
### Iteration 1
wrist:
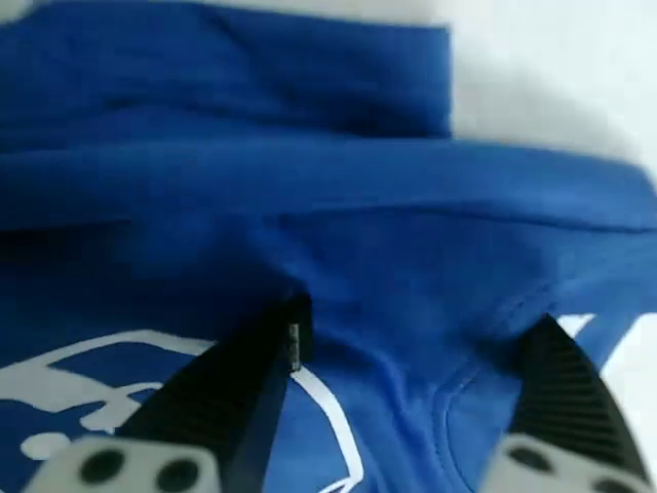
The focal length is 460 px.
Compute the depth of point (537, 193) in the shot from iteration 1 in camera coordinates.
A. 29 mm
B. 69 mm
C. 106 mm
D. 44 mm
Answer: C

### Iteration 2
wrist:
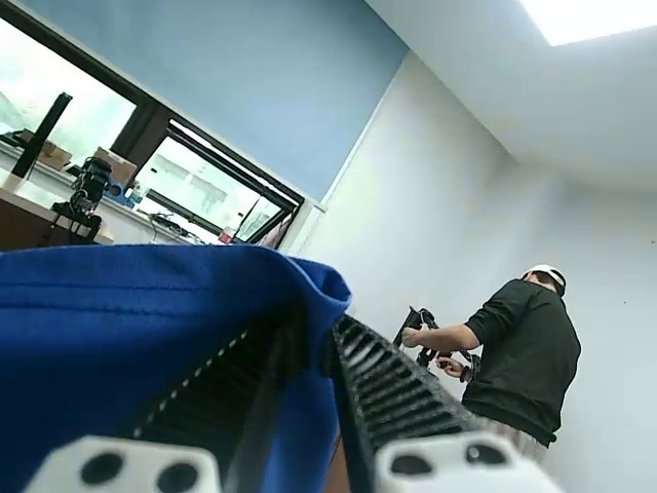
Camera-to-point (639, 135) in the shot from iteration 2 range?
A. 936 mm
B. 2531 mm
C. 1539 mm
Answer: B

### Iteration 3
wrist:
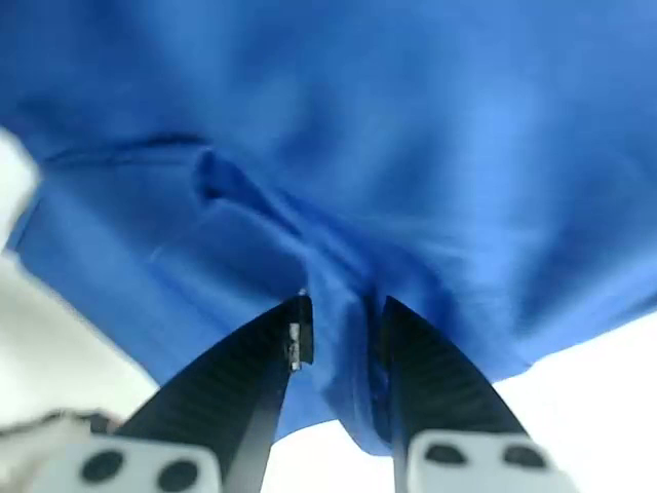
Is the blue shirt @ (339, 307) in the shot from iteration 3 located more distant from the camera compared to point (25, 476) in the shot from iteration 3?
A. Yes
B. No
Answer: B

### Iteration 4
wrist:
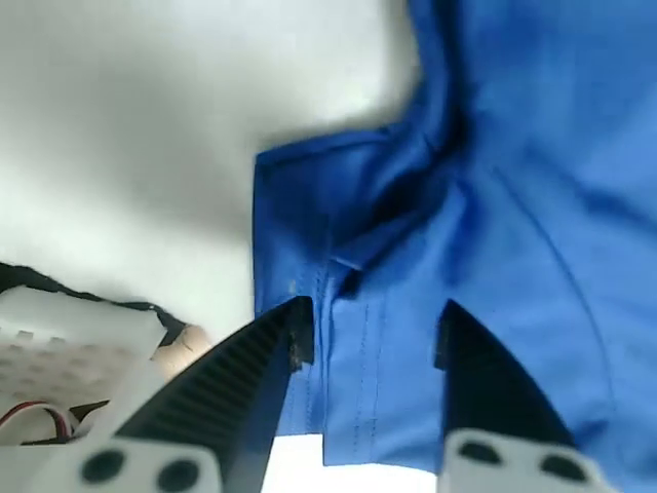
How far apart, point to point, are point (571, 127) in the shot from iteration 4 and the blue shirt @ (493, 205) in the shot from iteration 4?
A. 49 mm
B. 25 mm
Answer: B
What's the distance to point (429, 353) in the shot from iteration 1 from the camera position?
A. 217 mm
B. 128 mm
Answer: B

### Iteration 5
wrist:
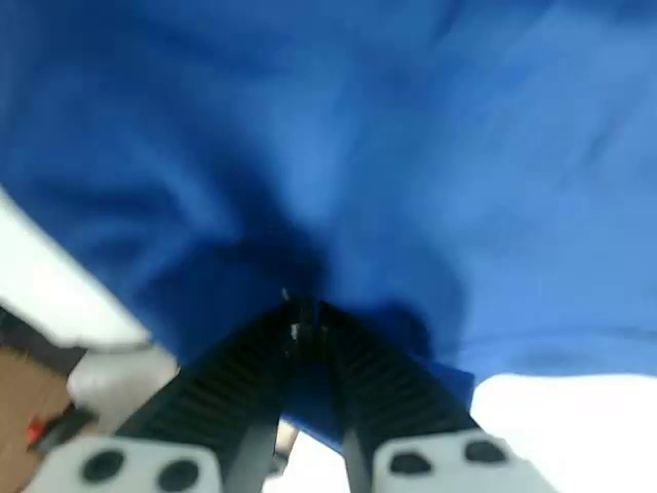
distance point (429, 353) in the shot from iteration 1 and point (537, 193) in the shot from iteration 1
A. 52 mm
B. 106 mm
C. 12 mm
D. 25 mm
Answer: A

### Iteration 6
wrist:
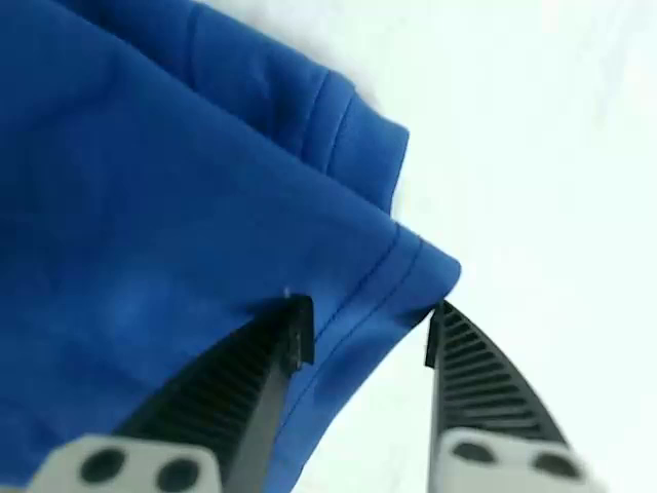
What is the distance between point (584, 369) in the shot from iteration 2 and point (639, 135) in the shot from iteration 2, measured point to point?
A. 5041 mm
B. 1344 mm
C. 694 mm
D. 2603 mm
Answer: B
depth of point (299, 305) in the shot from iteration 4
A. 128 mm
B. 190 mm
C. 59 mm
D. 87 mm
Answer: A
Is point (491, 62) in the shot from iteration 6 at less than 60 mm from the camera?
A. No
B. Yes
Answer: A
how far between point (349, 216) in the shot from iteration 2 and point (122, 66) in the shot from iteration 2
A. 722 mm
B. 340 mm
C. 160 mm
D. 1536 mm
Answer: D
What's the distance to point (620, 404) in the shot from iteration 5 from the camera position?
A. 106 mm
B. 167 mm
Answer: B
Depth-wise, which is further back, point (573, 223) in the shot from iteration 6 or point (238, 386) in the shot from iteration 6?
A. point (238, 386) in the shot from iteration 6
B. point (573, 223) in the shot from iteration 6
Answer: B
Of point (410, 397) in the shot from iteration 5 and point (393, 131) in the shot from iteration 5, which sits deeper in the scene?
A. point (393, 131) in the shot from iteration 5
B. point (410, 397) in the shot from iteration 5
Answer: A
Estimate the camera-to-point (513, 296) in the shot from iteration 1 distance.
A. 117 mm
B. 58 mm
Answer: A
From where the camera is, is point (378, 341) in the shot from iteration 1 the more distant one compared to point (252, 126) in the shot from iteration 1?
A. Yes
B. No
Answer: A
